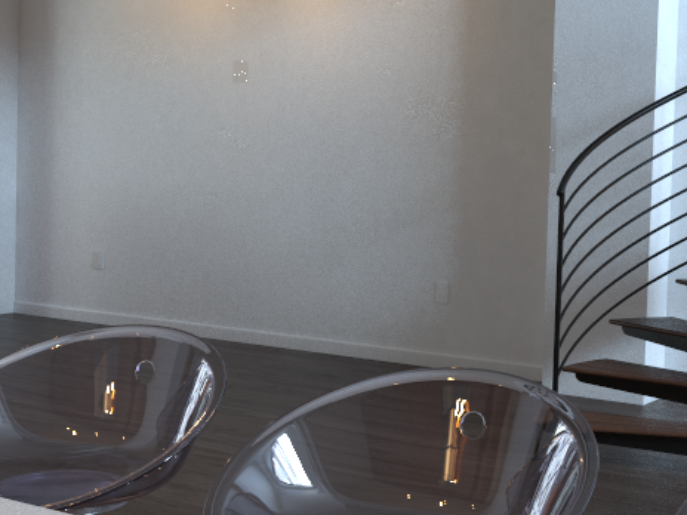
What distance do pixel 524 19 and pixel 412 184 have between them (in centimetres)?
124

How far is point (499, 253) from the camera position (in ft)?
25.6

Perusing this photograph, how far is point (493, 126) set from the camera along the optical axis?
7.78 m

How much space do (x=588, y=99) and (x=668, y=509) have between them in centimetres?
281

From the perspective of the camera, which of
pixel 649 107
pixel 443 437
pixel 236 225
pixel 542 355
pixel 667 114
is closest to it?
pixel 443 437

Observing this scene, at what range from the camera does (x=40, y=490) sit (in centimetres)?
210

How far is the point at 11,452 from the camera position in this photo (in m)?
2.25

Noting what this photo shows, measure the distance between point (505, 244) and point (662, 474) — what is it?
2.50 metres

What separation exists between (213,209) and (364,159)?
50.5 inches

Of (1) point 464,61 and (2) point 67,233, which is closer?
(1) point 464,61

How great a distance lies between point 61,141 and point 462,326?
11.8 feet

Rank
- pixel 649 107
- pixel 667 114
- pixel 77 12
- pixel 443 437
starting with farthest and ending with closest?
pixel 77 12, pixel 667 114, pixel 649 107, pixel 443 437

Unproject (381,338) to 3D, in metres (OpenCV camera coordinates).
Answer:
(0.24, 0.51, 8.31)

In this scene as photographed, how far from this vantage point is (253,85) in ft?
28.8

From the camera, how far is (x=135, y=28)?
934 centimetres

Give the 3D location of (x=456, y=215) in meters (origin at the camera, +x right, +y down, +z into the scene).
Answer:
(0.69, -0.26, 7.95)

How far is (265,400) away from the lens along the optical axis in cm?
694

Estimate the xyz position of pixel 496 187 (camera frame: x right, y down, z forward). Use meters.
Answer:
(0.91, -0.42, 7.79)

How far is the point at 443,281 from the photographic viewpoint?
803cm

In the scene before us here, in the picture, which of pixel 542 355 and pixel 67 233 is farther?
pixel 67 233

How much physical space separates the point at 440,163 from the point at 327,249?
101cm

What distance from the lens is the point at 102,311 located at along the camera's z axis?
31.7 feet

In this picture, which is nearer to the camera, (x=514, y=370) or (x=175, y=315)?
(x=514, y=370)
